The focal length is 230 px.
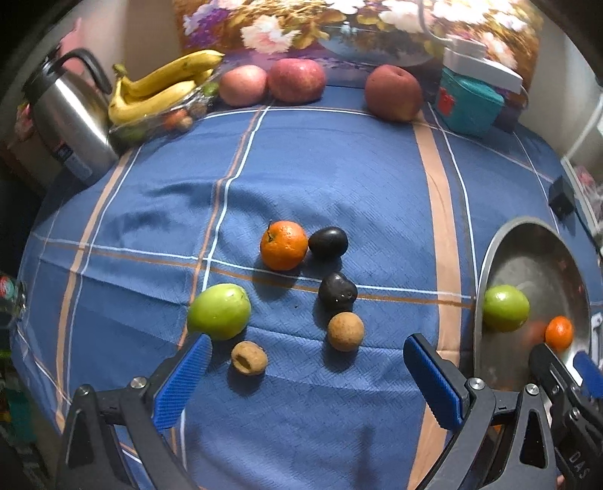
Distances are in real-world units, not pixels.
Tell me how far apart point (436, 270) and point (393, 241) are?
0.046 meters

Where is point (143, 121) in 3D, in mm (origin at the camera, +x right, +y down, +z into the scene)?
(-234, -208, 223)

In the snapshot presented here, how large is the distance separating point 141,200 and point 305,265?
0.220m

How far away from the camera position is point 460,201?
0.629ft

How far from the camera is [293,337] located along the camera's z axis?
16.6 centimetres

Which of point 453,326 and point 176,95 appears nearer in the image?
point 453,326

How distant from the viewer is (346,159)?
8.51 inches

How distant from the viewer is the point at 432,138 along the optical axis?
22.7cm

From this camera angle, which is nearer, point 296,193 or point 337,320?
point 337,320

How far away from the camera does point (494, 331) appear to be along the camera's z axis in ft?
0.495

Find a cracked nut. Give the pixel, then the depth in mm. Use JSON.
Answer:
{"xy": [249, 357], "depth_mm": 141}

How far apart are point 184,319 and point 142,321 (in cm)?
5.1

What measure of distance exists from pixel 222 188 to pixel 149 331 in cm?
15.4

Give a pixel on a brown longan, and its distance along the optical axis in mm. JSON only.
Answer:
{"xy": [346, 331], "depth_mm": 144}

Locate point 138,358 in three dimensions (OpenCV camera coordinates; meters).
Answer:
(-0.156, 0.087, 0.163)

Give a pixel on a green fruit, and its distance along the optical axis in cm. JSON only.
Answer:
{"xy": [219, 311], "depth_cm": 14.2}

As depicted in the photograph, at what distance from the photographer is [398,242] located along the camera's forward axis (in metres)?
0.182

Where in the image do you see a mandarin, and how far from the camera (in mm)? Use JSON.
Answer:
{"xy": [283, 245], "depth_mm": 160}

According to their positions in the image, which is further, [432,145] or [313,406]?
[432,145]

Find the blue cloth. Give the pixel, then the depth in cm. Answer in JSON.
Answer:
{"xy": [339, 170], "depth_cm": 21.1}

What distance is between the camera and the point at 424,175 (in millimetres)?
204

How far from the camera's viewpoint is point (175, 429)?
0.140 metres
